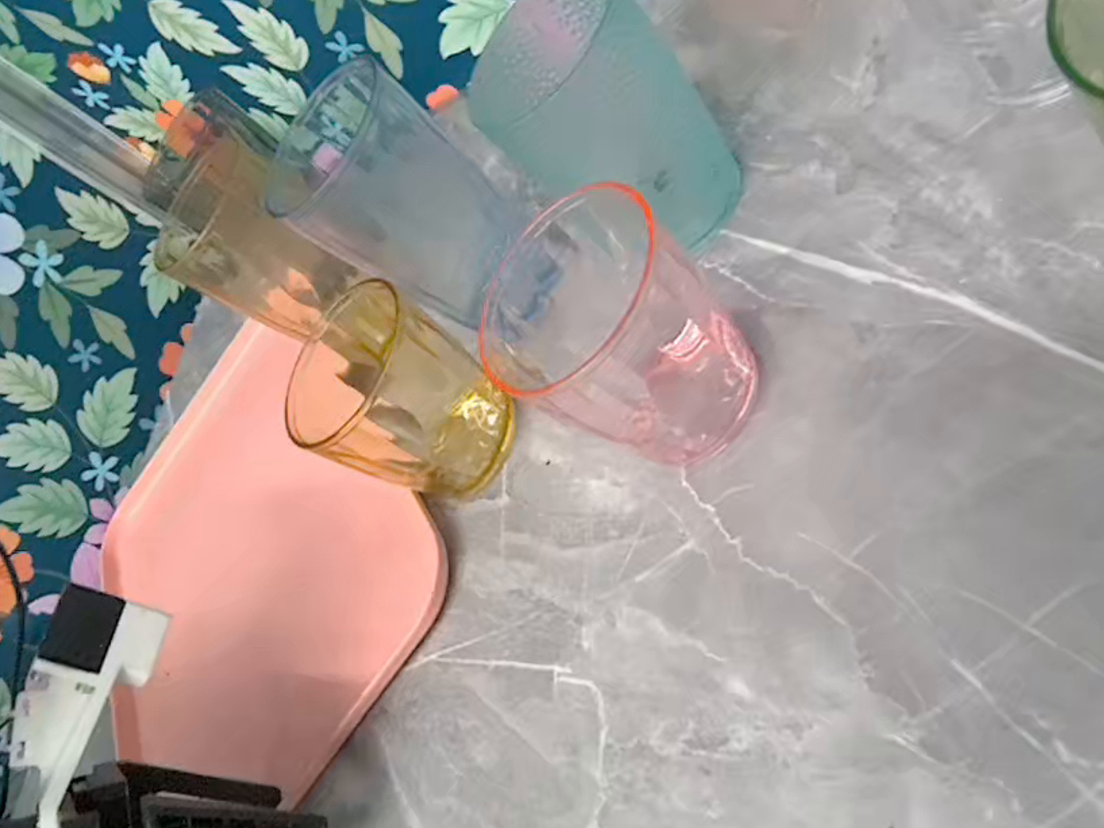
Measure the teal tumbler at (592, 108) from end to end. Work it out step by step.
Actual size ~ 12.9 cm
Endpoints: (511, 8), (703, 245)
Size in the image = sqrt((703 - 511)**2 + (245 - 8)**2) = 305 px
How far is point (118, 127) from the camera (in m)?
0.849
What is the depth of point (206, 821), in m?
0.359
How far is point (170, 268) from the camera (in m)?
0.501
